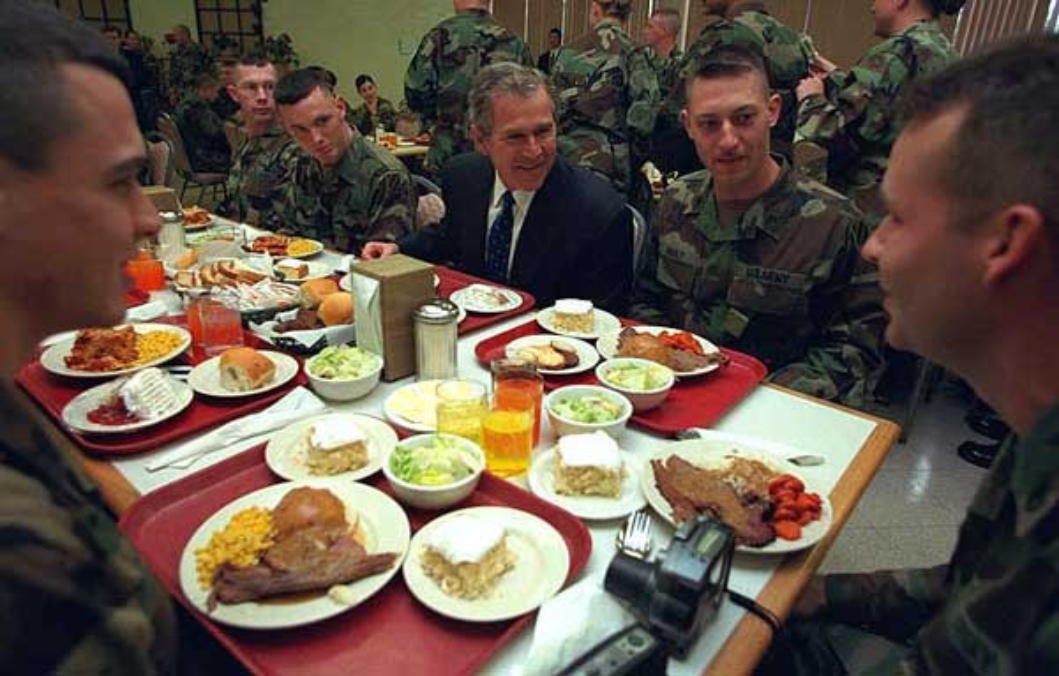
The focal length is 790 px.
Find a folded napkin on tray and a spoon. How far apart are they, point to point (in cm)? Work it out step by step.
Folded napkin on tray: at (244, 429), depth ~ 97.9 cm
Spoon: at (789, 459), depth ~ 95.2 cm
Gap across the image ~ 66.8 cm
Depth gap = 97.9 - 95.2 = 2.7 cm
Distance = sqrt(gap across the image**2 + depth gap**2) = sqrt(66.8**2 + 2.7**2) = 66.9 cm
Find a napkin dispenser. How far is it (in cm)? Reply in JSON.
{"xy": [390, 307], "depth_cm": 111.1}
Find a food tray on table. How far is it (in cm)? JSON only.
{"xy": [152, 435], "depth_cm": 98.4}
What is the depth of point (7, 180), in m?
0.62
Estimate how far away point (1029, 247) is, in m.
0.62
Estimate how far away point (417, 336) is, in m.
1.12
